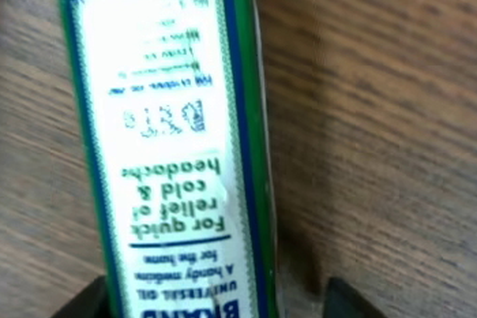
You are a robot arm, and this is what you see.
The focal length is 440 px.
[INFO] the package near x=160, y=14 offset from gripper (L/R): left: 0.9cm
